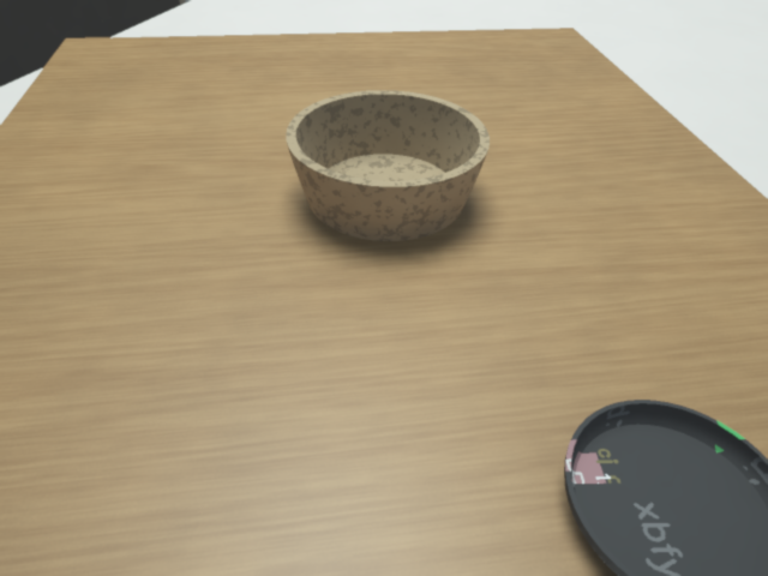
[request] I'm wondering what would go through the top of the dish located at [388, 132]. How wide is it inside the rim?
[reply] 8.7 centimetres
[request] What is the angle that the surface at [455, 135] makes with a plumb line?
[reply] 12°
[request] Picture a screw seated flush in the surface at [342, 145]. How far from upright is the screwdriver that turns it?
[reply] 76°
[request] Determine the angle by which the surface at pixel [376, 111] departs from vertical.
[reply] 12°
